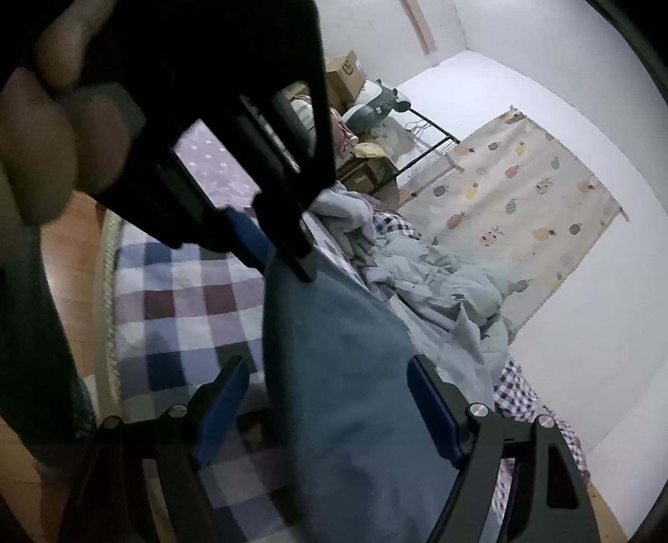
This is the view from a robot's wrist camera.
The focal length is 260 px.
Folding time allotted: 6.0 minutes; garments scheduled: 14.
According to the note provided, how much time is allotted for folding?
The time allotted for folding is 6.0 minutes.
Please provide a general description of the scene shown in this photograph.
The photograph shows a room with white walls in which a dark gripper is holding a piece of blue-grey fabric above a bed. The bed has a checked cover and a heap of rumpled, pale bedding. Cardboard boxes and other items are piled in the background, and a printed cloth hangs against the wall.
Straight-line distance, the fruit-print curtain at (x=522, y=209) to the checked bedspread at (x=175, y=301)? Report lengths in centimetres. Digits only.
178.2
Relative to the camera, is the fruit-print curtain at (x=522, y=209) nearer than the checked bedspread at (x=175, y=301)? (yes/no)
No
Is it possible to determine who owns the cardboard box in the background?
No, the photograph cannot show that.
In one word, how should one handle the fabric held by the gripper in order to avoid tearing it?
Gently.
